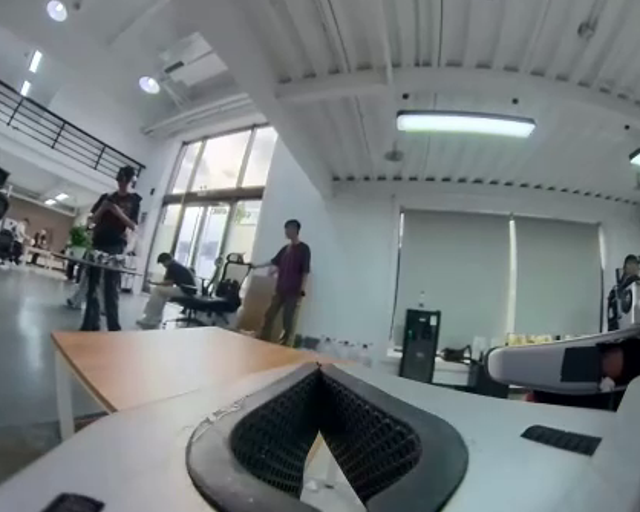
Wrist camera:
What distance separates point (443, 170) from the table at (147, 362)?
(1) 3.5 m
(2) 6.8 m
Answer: (1)
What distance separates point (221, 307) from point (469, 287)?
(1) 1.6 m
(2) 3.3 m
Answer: (2)
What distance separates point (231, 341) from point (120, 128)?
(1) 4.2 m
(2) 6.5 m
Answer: (2)
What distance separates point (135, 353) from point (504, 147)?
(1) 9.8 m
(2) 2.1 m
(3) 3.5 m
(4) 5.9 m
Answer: (3)
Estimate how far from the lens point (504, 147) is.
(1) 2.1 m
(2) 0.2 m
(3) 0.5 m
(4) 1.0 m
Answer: (1)
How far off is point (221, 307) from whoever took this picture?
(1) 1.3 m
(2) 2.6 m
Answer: (2)
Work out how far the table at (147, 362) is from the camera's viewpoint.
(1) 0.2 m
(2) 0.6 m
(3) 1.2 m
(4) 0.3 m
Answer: (2)
